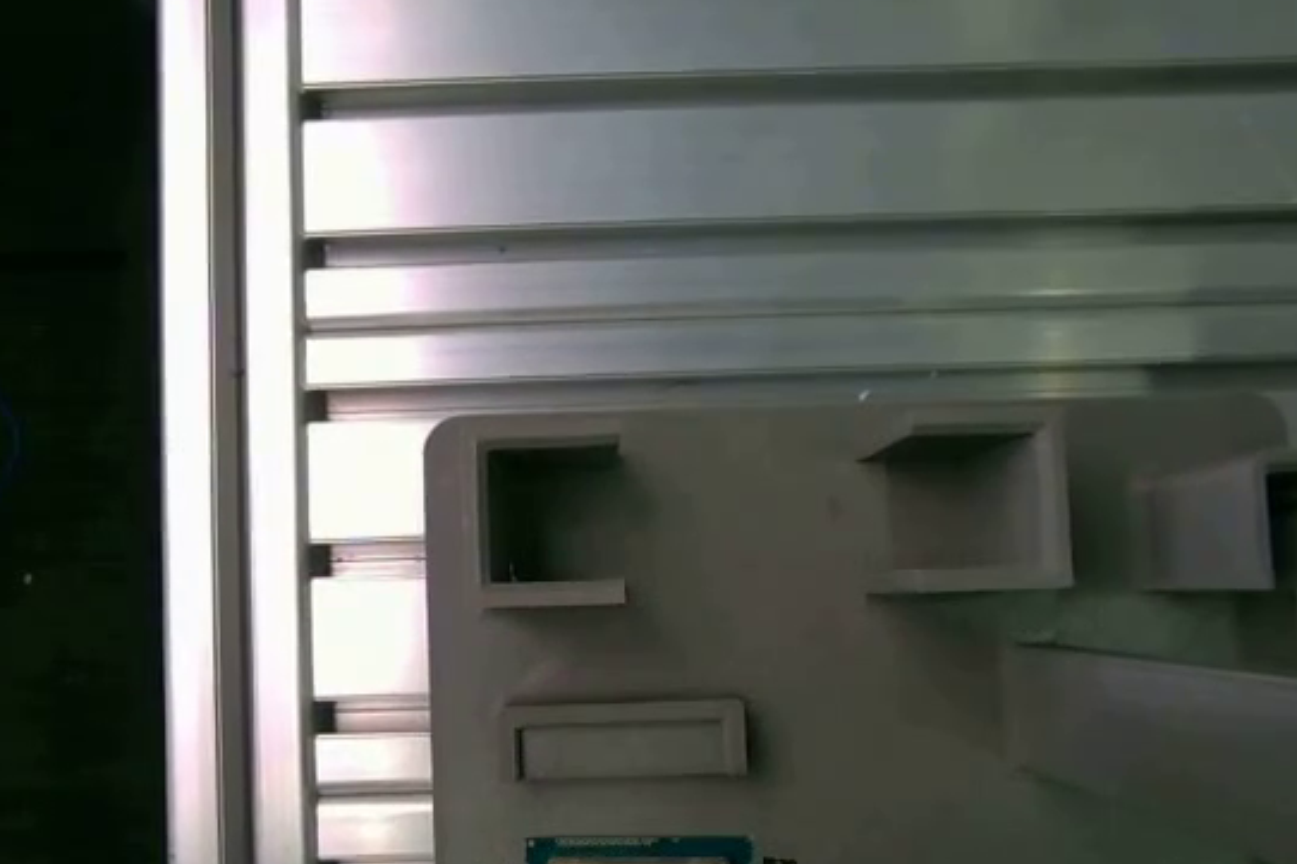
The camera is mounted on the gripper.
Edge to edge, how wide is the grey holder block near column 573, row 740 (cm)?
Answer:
My estimate is 1.7 cm.
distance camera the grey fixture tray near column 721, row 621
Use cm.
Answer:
Estimated at 23.4 cm.
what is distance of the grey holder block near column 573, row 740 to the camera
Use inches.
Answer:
8.8 in or so.
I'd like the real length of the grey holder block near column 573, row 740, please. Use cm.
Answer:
5.6 cm, roughly.
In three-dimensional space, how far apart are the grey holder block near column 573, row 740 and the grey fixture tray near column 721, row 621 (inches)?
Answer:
I'd say 1.8 in.
